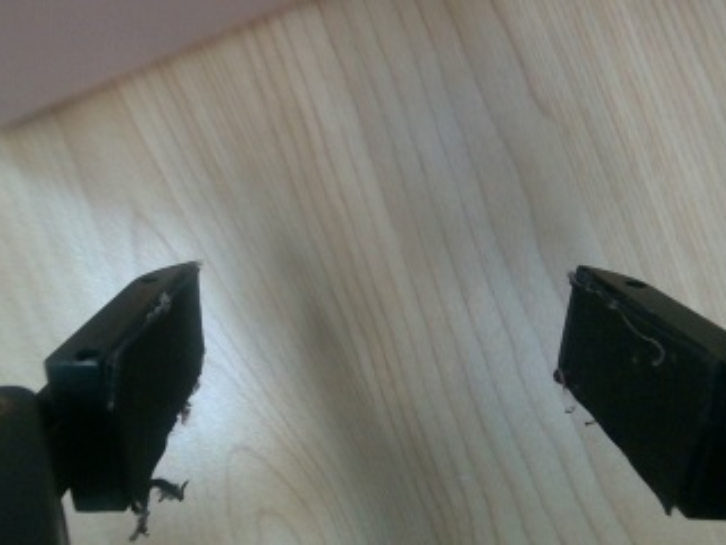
- Depth order question: does point (538, 375) come after point (37, 250) going away from the camera? (Y/N)
- Y
- Is distance camera to point (150, 82) smaller than 300 millimetres? (Y/N)
- Y
- Give me the range from the camera to point (123, 107). Report lengths in mm. Use a full sentence.
- From where the picture was taken, point (123, 107) is about 141 millimetres away.
